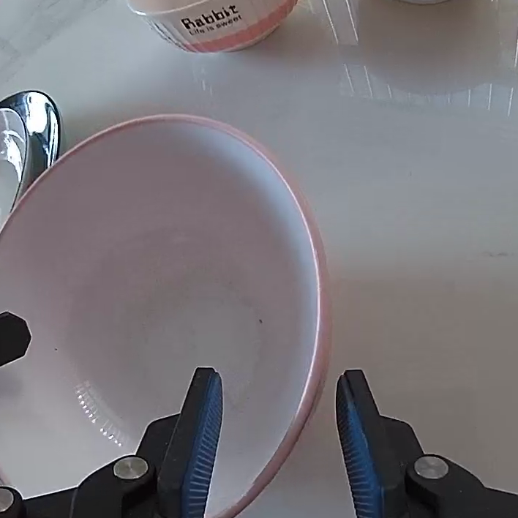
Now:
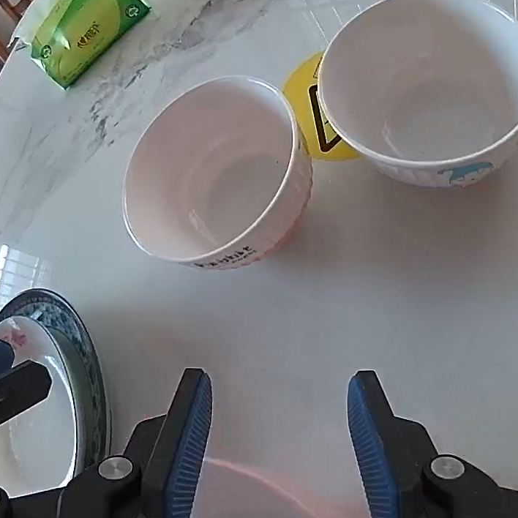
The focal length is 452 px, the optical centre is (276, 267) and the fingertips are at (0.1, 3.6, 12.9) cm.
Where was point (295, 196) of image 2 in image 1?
out of view
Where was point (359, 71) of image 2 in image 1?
out of view
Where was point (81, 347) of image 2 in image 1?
[47, 136]
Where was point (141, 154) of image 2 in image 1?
out of view
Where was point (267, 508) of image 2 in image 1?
[202, 275]
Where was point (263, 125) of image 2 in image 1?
out of view
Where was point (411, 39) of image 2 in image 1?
out of view
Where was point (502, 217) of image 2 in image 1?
[472, 35]
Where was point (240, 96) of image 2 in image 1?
out of view
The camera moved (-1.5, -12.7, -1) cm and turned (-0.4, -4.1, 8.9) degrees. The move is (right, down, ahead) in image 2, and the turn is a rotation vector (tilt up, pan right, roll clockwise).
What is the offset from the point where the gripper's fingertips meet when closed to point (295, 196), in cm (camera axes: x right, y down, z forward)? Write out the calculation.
Same point in image 1: out of view, so can't triangulate
Estimated depth ~ 22.6 cm
Right of the camera = (x - centre x) * depth / focal length = (295 - 276) * 22.6 / 452 = 1.0 cm
Down from the camera = (y - centre y) * depth / focal length = (196 - 267) * 22.6 / 452 = -3.6 cm
Offset = (right, down, depth) - fingertips = (1.0, -3.6, 22.6) - (0.1, 3.6, 12.9) = (0.9, -7.2, 9.7) cm
Is that point where the fingertips would close? no
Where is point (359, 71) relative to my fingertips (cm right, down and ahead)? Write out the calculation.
Same point in image 1: out of view, so can't triangulate
Estimated depth ~ 23.3 cm
Right of the camera ~ 4.7 cm
Down from the camera ~ -11.0 cm
Offset = (right, down, depth) - fingertips = (4.7, -11.0, 23.3) - (0.1, 3.6, 12.9) = (4.6, -14.6, 10.4) cm
Is that point where the fingertips would close? no
